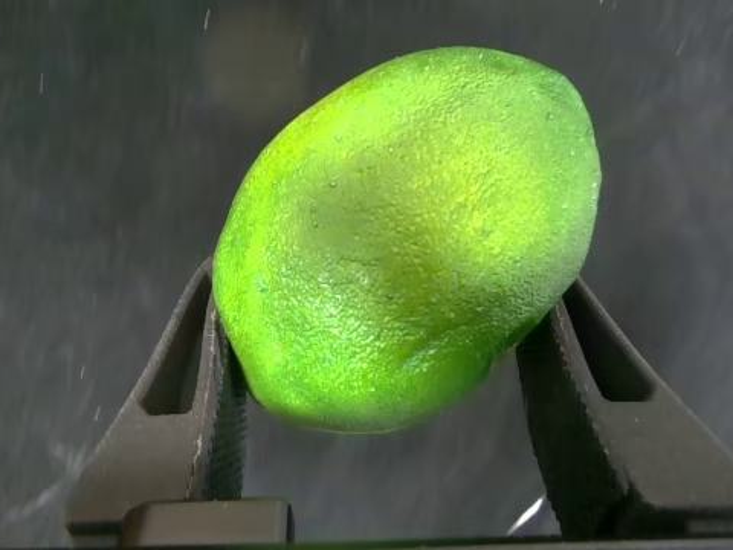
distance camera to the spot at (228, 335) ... 7.4 centimetres
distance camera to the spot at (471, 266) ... 6.8 centimetres
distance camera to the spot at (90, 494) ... 6.0 centimetres
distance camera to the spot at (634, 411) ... 7.1 centimetres
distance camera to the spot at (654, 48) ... 19.5 centimetres
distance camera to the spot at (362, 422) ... 7.2 centimetres
